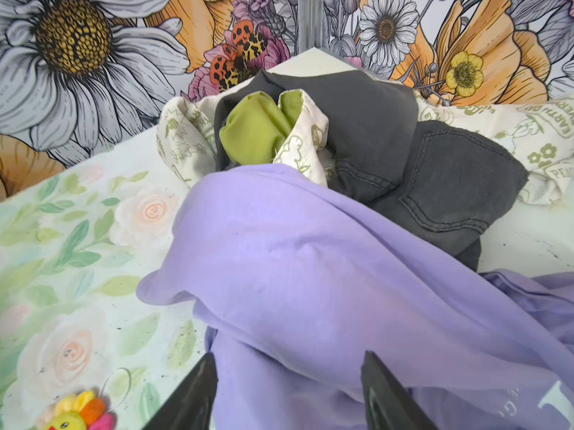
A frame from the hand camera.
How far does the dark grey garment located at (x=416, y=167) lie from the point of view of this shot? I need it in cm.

26.0 cm

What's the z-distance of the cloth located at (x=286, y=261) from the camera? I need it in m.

0.129 m

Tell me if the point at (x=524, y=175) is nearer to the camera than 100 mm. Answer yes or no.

no

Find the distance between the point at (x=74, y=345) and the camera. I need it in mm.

253 mm

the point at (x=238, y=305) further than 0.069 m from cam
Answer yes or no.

yes

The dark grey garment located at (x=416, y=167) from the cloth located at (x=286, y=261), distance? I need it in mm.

204 mm

